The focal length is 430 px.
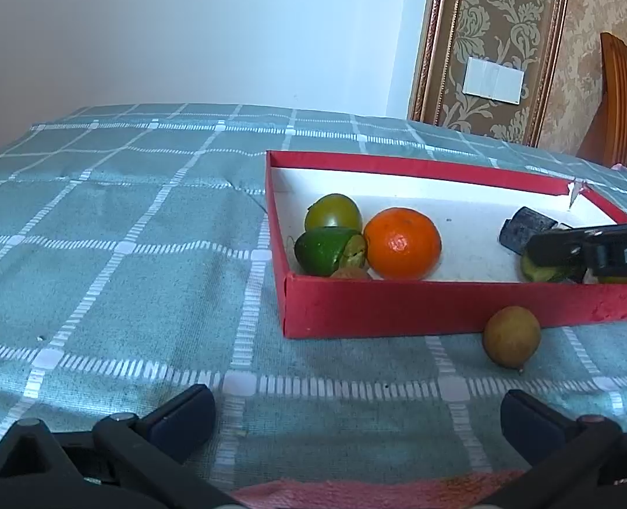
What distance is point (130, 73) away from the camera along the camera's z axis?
2.537 ft

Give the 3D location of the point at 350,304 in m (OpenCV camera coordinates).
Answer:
(0.016, 0.021, 0.185)

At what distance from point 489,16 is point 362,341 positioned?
932 mm

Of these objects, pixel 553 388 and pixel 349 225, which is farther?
pixel 349 225

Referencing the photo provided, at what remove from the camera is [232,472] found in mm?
130

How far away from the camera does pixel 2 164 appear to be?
380mm

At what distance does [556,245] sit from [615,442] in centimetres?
13.2

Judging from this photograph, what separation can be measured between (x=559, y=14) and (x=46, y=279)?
3.891 feet

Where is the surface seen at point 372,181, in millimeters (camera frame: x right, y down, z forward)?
(48, -61, 354)

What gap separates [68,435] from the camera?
0.289 ft

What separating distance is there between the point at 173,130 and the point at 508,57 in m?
0.80

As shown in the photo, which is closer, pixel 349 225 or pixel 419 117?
pixel 349 225

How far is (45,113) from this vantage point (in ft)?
2.46

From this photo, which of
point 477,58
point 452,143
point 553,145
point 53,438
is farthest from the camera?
point 553,145

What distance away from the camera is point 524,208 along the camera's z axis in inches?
11.25

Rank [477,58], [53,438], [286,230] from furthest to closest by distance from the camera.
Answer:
[477,58], [286,230], [53,438]

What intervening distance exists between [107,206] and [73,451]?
0.25m

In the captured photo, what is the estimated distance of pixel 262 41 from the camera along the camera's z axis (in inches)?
32.27

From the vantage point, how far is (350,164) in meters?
0.35

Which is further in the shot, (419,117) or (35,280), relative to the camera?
(419,117)

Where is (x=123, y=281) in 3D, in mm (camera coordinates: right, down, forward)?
(-104, 13, 222)

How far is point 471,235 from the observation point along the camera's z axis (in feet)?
1.02

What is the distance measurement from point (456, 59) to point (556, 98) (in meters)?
0.41
